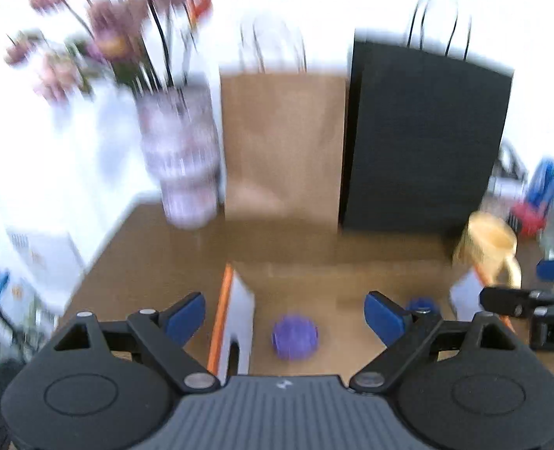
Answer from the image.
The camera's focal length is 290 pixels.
**Question:** How far away from the viewer does the open shallow cardboard box at (326, 276) sit? Round it.
**Answer:** 35 centimeters or so.

**Question:** Check whether the brown bench at (151, 229) lies at a greater depth than the light purple round ball at (295, 336). (yes/no)
**Answer:** yes

**Question:** Kindly provide the distance between the brown bench at (151, 229) and the open shallow cardboard box at (326, 276). Round it.
**Answer:** 34 centimeters or so.

